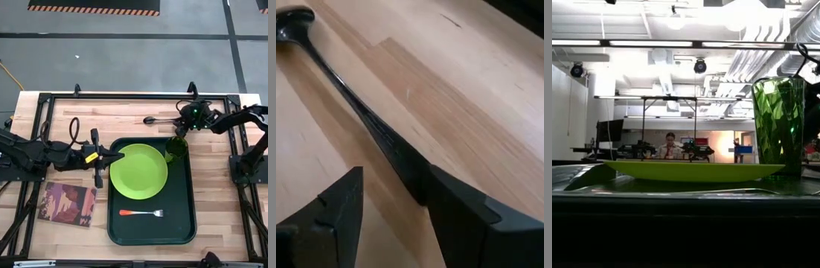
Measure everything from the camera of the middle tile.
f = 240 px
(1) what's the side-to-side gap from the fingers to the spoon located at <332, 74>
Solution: Left by 3.3 centimetres.
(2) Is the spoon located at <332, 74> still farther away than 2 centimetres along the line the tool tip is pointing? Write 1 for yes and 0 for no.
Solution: 1
